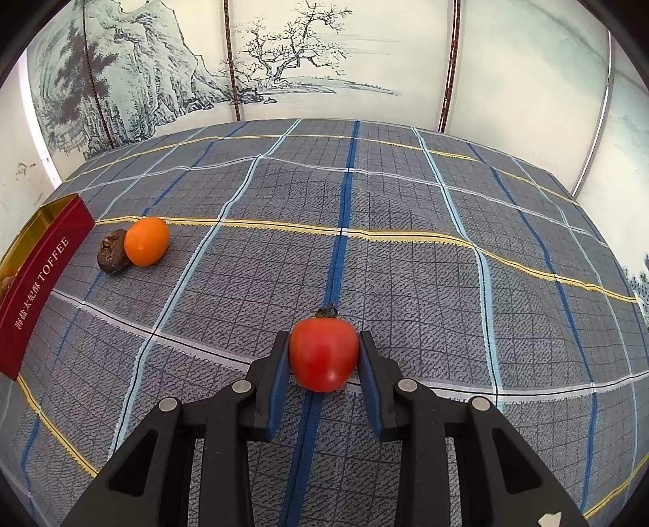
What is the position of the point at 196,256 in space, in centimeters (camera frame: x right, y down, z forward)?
(-9.6, -1.4, 17.1)

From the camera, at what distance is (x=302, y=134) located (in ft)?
1.090

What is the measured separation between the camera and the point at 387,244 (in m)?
0.174

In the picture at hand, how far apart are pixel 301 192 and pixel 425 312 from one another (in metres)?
0.150

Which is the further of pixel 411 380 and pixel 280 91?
pixel 280 91

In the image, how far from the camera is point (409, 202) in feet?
0.692

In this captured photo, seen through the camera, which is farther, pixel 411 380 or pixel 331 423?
pixel 331 423

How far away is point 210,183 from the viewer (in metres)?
0.243

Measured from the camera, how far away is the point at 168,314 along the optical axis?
0.455 feet

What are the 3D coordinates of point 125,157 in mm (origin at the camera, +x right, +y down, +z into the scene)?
(-434, -259, 373)

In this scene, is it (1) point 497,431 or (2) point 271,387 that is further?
(2) point 271,387

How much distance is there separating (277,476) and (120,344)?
12.8 centimetres

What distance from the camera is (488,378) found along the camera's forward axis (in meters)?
0.109

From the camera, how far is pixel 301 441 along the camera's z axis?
3.77 inches

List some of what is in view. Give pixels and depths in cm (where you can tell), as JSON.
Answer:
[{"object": "tin", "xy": [39, 280]}, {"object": "dark wrinkled fruit", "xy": [112, 256], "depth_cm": 14.9}, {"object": "red tomato", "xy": [323, 353], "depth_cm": 9.7}]

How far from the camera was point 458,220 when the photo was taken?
0.646 ft

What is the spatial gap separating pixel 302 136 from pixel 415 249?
261 mm

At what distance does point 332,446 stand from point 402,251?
0.131 m
